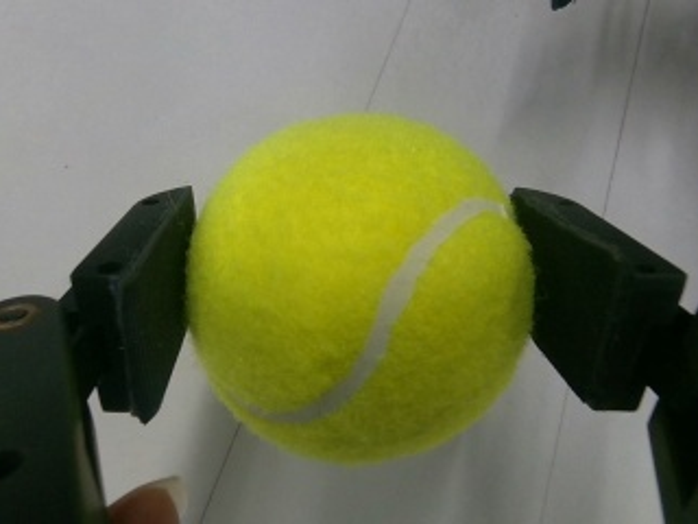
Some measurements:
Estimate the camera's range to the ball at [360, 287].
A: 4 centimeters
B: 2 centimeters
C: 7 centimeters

C

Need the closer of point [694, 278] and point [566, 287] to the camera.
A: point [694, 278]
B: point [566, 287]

B

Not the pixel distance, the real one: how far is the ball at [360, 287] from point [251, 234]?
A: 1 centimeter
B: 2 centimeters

B

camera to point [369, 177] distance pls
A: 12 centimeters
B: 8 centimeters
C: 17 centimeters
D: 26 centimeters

B

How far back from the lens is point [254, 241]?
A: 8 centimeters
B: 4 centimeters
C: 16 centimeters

A

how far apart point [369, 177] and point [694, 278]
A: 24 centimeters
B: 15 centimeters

B

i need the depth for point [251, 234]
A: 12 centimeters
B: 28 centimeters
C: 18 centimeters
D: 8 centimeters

D

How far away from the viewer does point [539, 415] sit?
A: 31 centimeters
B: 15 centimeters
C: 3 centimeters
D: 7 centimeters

B

